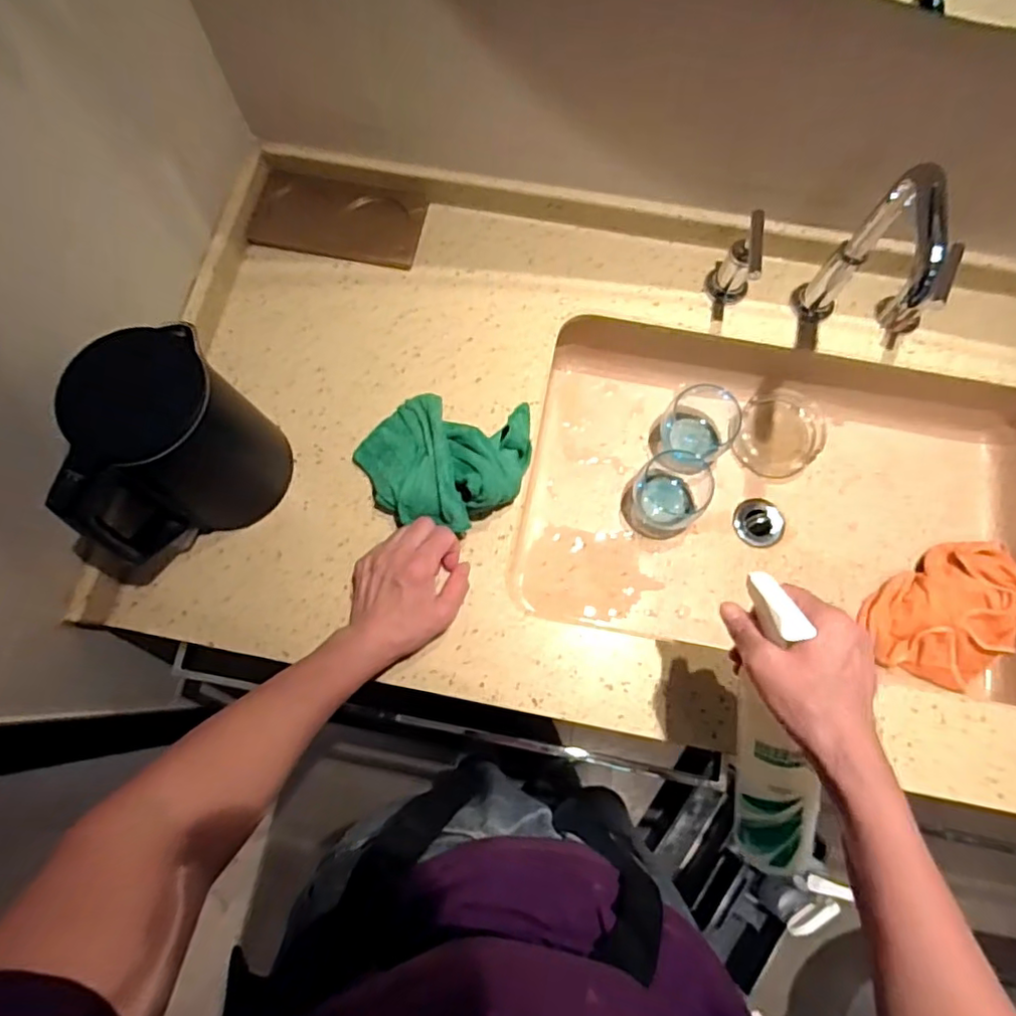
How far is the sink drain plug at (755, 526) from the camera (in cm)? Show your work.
Opposite edges: (732, 523), (785, 523)
Physical size ≈ 6.6 cm
Size in the image = 785 - 732 = 53 px
Focal length ≈ 600 px
Distance from the camera = focal length × physical size / size in the image = 600 × 6.6 / 53 = 74.7 cm
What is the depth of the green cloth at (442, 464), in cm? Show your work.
Opposite edges: (353, 462), (530, 462)
Physical size ≈ 18.0 cm
Size in the image = 530 - 353 = 177 px
Distance from the camera = focal length × physical size / size in the image = 600 × 18.0 / 177 = 61.0 cm
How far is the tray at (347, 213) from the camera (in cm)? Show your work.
Opposite edges: (256, 205), (421, 234)
Physical size ≈ 20.2 cm
Size in the image = √((421 - 256)² + (234 - 205)²) = 168 px
Distance from the camera = focal length × physical size / size in the image = 600 × 20.2 / 168 = 72.1 cm
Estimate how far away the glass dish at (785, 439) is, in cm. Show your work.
Opposite edges: (734, 439), (826, 439)
Physical size ≈ 11.7 cm
Size in the image = 826 - 734 = 92 px
Distance from the camera = focal length × physical size / size in the image = 600 × 11.7 / 92 = 76.3 cm
